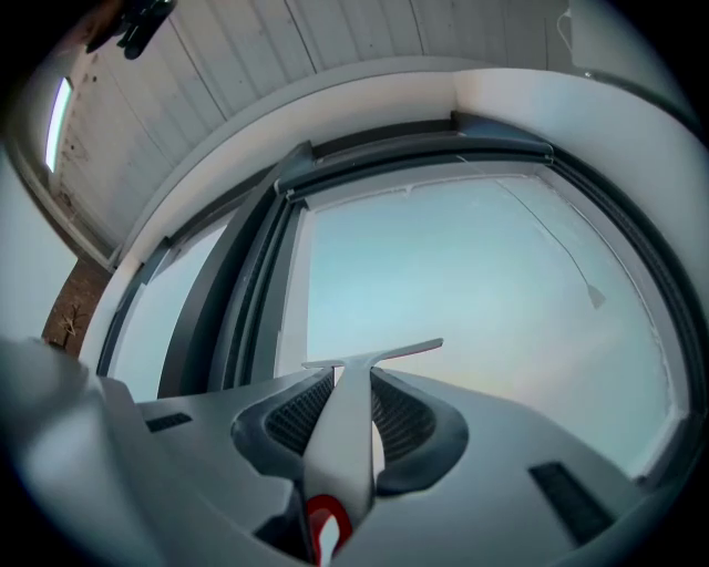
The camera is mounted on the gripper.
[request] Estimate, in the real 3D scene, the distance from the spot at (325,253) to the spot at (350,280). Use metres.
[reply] 0.098 metres
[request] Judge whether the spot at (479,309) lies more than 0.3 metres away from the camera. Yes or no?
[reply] No
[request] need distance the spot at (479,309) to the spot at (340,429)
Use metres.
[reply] 0.221 metres
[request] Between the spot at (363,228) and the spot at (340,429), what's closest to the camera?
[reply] The spot at (340,429)
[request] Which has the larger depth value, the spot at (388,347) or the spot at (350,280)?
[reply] The spot at (350,280)
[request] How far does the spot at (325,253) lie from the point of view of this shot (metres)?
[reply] 0.340 metres
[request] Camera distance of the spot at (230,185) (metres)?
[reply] 0.943 metres
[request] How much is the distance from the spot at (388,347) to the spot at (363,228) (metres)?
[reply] 0.251 metres
